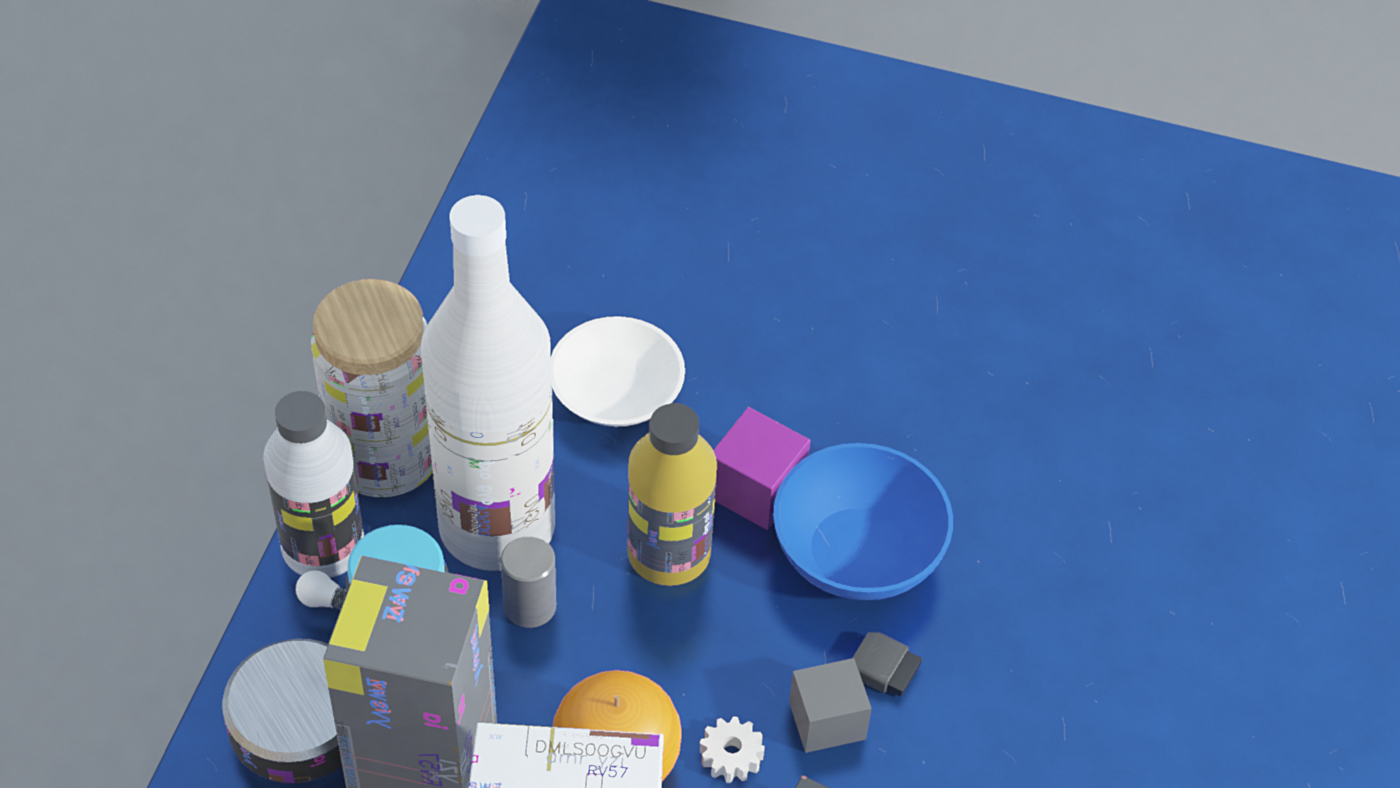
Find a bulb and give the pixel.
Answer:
[320,591]

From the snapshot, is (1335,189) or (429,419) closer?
(429,419)

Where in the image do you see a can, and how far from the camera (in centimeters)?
[283,713], 140.6 centimeters

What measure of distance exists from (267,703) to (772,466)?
351mm

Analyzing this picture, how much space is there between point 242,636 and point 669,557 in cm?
27.3

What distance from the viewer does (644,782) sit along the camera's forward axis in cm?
124.1

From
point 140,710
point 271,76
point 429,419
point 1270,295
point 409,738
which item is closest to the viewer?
point 409,738

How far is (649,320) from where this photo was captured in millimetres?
1643

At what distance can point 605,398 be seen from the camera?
1596mm

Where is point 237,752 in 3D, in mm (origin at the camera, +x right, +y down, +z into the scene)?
(-278, 216, 1414)

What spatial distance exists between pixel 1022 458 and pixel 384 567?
19.58 inches

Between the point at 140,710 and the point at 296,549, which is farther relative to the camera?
the point at 140,710

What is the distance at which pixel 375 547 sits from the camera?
55.47 inches

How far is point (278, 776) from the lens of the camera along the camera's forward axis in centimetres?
140.7

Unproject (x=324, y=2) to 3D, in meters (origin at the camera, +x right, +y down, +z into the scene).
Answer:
(-0.428, -0.447, 2.682)

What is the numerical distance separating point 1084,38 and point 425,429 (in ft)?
4.583

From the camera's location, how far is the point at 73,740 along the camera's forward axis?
2.103m

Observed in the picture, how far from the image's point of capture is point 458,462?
142.6 cm

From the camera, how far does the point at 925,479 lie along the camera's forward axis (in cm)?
152.4
